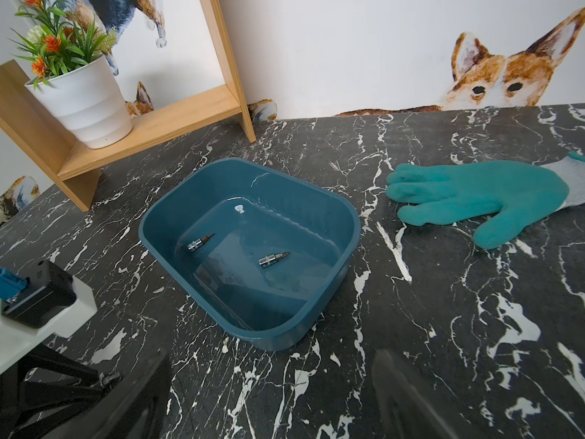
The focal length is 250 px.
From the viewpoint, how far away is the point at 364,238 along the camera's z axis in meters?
0.303

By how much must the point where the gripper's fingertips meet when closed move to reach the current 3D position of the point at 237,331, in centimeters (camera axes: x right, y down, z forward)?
(-3.5, 2.8, 9.0)

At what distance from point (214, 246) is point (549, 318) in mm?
340

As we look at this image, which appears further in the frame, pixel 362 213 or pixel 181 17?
pixel 181 17

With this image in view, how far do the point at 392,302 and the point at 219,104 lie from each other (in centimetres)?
45.3

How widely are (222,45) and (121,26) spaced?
0.355 m

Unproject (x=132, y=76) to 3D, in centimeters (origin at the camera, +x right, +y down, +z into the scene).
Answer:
(-43.2, -35.9, 63.1)

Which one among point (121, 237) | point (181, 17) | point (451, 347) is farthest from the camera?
point (181, 17)

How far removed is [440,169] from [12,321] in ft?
1.443

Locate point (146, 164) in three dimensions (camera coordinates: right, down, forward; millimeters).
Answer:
(-332, -116, 534)

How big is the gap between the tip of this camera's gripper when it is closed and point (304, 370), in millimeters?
146

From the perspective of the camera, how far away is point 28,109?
0.391 m

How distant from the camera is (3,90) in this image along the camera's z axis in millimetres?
355

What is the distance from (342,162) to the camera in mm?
411

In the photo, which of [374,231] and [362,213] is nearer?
[374,231]

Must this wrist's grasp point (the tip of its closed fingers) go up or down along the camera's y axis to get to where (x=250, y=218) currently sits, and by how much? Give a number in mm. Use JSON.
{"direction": "up", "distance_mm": 53}

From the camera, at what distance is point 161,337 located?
0.259 meters

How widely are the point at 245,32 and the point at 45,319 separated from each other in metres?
0.539

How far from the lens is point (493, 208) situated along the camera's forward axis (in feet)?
0.951

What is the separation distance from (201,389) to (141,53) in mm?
705

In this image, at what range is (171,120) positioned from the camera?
483mm

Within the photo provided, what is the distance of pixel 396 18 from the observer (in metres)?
0.424

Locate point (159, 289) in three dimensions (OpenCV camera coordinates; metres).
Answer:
(-0.171, 0.084, 0.301)

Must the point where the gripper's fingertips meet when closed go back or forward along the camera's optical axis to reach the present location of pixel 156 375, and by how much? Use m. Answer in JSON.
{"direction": "back", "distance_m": 0.017}

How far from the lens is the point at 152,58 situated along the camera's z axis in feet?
1.911

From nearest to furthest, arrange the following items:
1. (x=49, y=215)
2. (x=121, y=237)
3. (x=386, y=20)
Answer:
(x=121, y=237) < (x=386, y=20) < (x=49, y=215)

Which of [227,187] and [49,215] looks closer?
[227,187]
